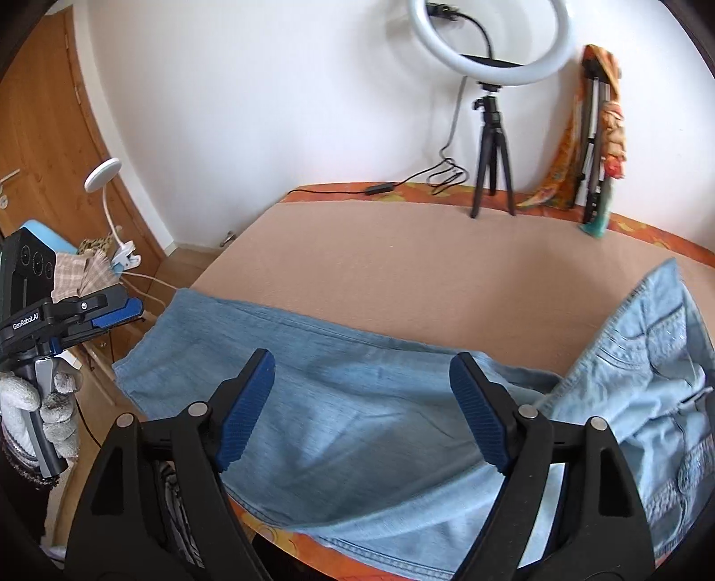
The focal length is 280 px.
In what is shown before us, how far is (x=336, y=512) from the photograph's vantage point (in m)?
0.176

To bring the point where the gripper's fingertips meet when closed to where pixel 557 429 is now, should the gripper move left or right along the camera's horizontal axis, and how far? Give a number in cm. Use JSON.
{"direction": "right", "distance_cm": 6.3}

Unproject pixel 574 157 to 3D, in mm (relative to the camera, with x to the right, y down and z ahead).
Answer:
(376, -217, 335)

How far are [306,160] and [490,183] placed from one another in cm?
45.5

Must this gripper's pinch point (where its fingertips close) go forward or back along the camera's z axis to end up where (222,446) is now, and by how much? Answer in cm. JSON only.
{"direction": "back", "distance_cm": 7.1}

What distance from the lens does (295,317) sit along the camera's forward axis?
1.190 ft

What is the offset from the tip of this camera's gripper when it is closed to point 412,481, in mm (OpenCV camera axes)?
(44, 134, 56)

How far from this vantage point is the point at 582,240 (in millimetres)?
343

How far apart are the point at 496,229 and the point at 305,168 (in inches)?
19.89

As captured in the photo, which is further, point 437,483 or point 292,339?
point 292,339

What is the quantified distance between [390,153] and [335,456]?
561 millimetres

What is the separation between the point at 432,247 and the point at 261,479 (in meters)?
0.381

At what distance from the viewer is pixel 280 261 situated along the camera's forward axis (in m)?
0.471

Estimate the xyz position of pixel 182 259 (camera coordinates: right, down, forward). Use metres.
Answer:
(-1.044, -0.128, 1.388)

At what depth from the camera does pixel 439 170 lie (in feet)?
1.750

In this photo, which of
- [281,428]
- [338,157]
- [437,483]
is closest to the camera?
[437,483]

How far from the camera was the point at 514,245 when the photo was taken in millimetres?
372

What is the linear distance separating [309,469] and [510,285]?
31.8cm

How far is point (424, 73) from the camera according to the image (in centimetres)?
39.3

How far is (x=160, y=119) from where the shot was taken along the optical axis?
2.403 feet

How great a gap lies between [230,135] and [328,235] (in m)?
0.525

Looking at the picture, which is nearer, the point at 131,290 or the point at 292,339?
the point at 292,339

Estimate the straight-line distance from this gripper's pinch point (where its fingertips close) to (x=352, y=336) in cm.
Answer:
19.2

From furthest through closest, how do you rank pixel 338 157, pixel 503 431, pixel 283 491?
pixel 338 157 → pixel 283 491 → pixel 503 431

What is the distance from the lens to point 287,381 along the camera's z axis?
290mm

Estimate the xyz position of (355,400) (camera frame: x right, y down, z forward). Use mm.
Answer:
(-4, 119, 258)

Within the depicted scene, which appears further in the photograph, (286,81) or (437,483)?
(286,81)
